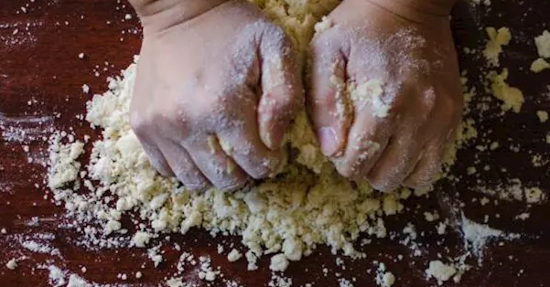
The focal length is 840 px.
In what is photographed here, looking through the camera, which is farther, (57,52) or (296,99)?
(57,52)

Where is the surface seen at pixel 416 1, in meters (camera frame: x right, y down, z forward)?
(0.11, -0.11, 0.66)

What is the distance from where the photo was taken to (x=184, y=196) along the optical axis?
691 mm

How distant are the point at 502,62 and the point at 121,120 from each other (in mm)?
331

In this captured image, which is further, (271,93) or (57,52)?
(57,52)

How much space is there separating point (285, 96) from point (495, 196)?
0.71 ft

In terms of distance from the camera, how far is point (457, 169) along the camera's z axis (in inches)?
27.9

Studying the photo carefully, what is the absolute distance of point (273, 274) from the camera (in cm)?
69

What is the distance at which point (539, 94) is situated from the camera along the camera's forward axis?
0.72 meters

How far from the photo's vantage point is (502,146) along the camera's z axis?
2.34 ft

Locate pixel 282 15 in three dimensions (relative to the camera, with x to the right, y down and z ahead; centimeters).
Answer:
(1, -10, 67)

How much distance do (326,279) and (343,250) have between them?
3 cm

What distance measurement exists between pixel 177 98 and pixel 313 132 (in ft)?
0.35

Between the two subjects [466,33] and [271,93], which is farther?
[466,33]

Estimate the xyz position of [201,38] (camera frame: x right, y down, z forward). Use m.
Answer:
(-0.05, -0.08, 0.63)

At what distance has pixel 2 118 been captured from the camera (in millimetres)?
719

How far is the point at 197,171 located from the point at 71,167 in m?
0.12

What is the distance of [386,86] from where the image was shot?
2.03 feet

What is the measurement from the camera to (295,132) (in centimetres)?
64

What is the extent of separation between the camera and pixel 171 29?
2.11 ft

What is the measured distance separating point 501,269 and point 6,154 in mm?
427
